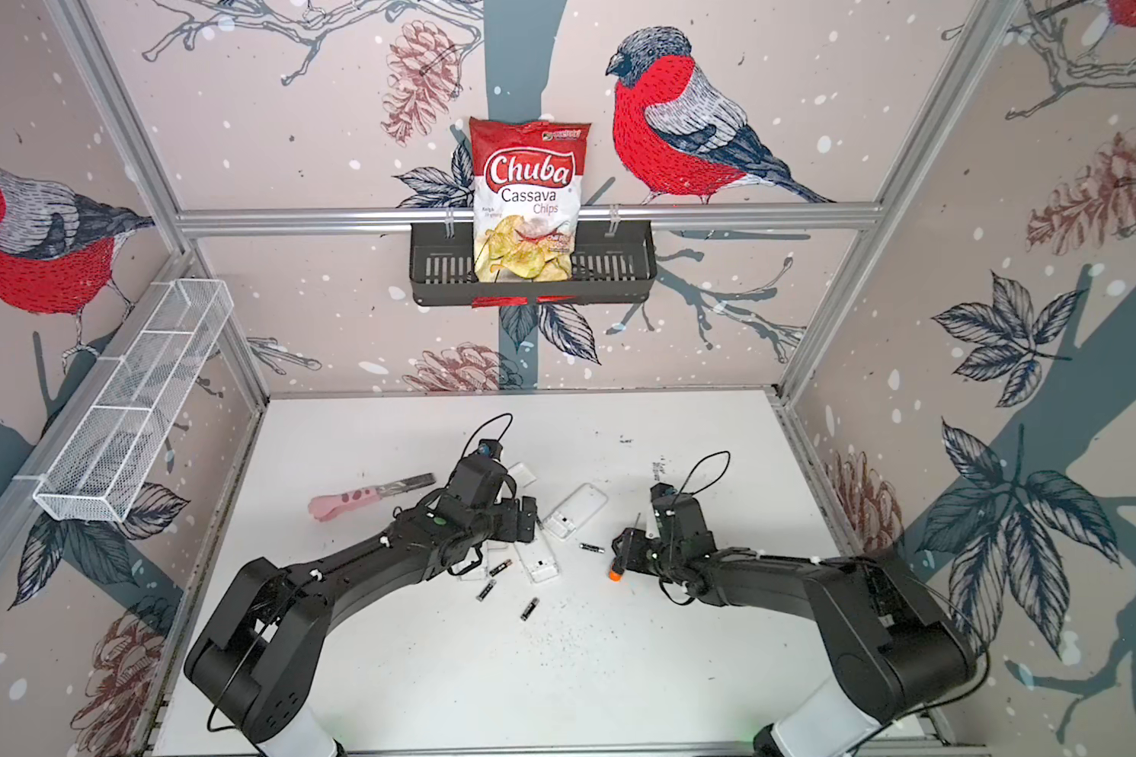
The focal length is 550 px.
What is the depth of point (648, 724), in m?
0.828
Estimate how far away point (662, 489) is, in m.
0.891
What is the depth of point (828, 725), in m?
0.567
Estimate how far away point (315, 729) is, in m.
0.595
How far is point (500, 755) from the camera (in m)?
0.782
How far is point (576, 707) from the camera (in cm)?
82.4
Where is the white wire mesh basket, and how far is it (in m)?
(132, 397), 0.800 m
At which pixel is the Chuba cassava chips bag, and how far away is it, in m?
(526, 214), 0.862 m
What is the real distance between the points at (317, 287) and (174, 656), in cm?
70.0
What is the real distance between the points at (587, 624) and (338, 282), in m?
0.774
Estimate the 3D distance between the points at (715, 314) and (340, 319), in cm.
76.6
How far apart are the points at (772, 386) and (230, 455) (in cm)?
122.3
